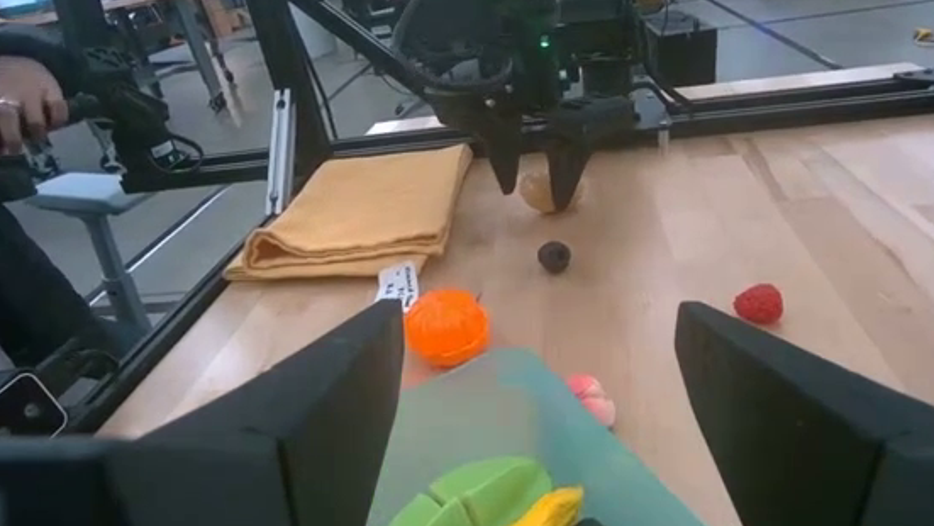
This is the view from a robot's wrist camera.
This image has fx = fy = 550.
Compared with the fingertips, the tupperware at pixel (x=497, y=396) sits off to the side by 1 centimetre to the left.
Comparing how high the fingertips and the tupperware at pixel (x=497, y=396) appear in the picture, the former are higher.
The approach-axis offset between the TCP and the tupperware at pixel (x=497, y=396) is 16 centimetres.
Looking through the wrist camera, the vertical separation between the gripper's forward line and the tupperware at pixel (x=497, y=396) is 13 centimetres down.
